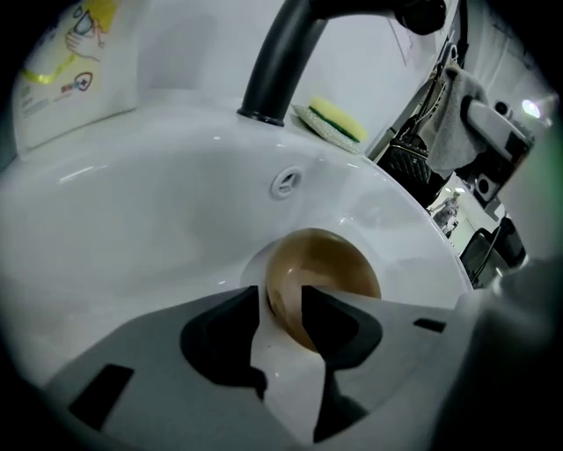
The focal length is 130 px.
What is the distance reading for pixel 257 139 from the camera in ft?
0.255

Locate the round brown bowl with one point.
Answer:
(339, 264)

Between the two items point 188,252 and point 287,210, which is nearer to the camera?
point 188,252

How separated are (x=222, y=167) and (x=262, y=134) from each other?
38 millimetres

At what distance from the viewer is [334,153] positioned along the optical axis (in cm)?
13.6

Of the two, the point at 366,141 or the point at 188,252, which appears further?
the point at 366,141

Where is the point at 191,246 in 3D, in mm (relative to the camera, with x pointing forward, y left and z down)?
(83, 63, 16)

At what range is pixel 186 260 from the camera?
0.086 meters

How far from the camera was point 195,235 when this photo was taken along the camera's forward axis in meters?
0.082

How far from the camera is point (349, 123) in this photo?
0.530ft

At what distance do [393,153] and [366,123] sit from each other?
0.600 ft

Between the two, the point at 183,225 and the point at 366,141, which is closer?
the point at 183,225

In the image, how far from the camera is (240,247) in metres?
0.115

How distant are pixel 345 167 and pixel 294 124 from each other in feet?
0.275

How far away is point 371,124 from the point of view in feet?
0.990

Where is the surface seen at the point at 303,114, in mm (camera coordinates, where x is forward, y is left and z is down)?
(153, -31, -152)

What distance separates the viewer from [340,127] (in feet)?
0.524

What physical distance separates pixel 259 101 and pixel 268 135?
0.035 metres
